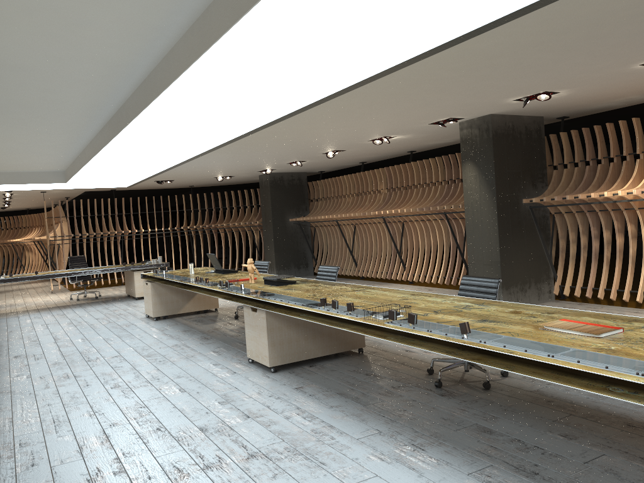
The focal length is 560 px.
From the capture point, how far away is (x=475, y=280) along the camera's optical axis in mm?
4924

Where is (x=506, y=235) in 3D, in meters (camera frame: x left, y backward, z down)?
(-2.63, -7.94, 0.05)

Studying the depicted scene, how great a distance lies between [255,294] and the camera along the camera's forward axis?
560 centimetres

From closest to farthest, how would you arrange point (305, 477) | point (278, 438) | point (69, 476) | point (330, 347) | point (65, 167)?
point (305, 477), point (69, 476), point (278, 438), point (330, 347), point (65, 167)

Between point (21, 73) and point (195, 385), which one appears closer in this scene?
point (21, 73)

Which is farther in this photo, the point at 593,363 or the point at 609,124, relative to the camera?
the point at 609,124

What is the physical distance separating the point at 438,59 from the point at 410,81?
29.3 inches

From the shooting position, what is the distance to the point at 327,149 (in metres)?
10.6

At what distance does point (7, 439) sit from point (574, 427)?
3991 mm

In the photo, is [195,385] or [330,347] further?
[330,347]

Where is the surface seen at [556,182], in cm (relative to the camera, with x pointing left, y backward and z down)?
(-357, -848, -75)

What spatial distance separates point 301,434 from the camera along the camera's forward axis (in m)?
3.80

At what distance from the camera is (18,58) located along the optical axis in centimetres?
402

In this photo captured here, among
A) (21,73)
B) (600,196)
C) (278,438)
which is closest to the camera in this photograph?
(278,438)

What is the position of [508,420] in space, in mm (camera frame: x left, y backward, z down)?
(-1270, -3799, 1284)

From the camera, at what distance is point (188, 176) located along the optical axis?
45.4 ft

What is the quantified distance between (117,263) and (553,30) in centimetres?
2807

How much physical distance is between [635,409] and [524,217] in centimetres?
460

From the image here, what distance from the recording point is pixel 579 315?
3444 mm

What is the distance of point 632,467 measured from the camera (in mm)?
3005

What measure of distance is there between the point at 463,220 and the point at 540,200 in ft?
7.53

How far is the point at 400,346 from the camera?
617 centimetres

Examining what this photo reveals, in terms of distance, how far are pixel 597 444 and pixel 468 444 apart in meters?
0.74
